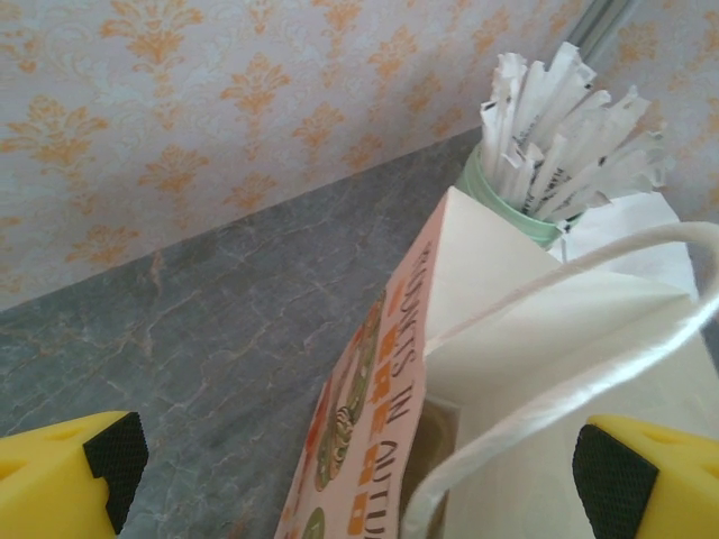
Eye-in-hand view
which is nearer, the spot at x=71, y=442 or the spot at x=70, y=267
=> The spot at x=71, y=442.
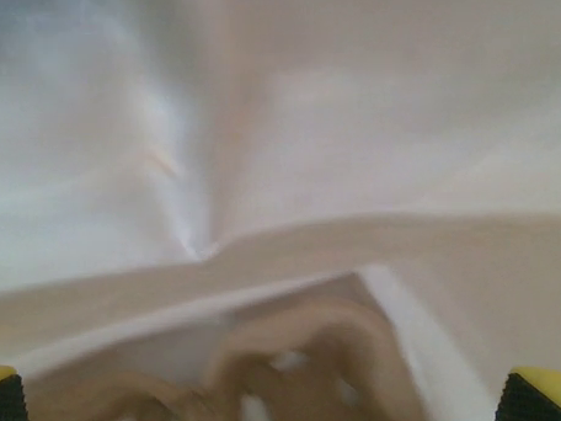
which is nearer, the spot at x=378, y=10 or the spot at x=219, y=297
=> The spot at x=219, y=297.
